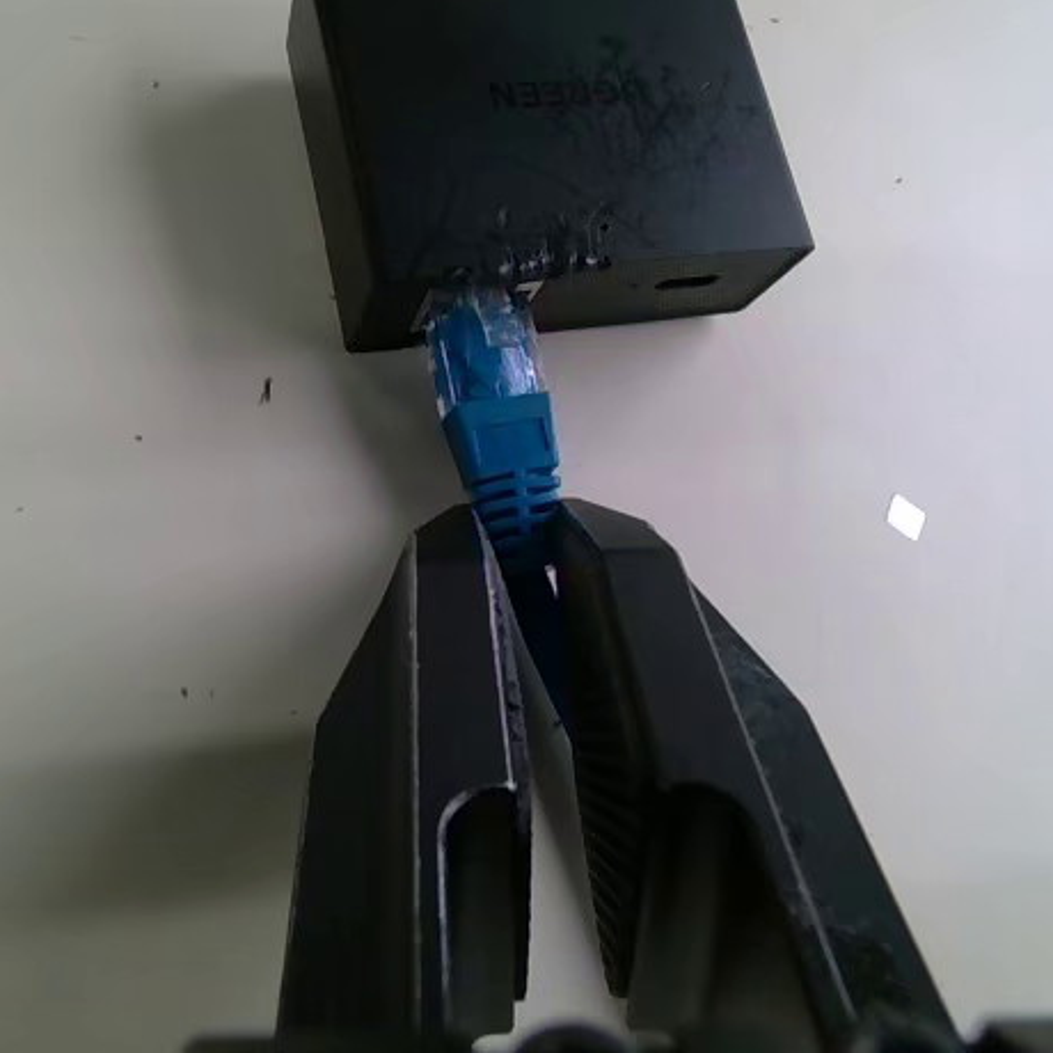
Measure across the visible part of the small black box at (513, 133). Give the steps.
Real size: about 5.4 cm
Edge pixels: (309, 155), (767, 106)
Size in the image = sqrt((767 - 309)^2 + (155 - 106)^2) = 461 px
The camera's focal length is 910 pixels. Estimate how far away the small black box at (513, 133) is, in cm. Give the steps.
Depth = focal length * real size / size in the image = 910 * 5.4 / 461 = 10.7 cm
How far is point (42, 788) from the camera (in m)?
0.088
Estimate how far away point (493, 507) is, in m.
0.090
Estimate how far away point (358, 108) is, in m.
0.093
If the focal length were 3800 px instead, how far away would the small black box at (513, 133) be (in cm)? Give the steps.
Depth = focal length * real size / size in the image = 3800 * 5.4 / 461 = 44.5 cm
